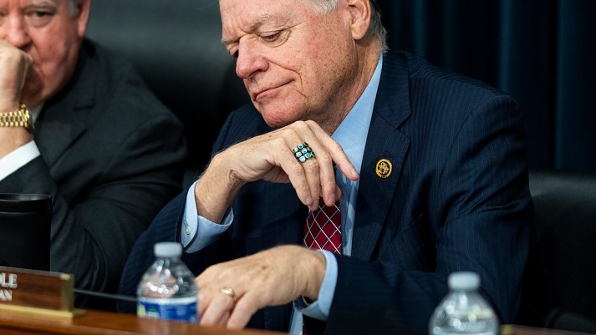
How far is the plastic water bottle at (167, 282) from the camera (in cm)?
210.6
